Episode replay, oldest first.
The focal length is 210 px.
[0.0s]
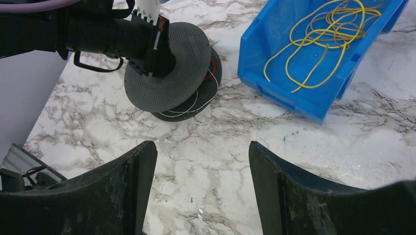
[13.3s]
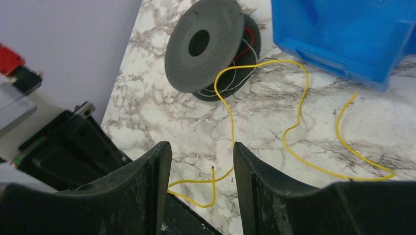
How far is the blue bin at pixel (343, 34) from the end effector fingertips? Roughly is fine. 29 cm
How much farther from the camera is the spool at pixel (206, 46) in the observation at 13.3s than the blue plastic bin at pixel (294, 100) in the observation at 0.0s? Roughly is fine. 11 cm
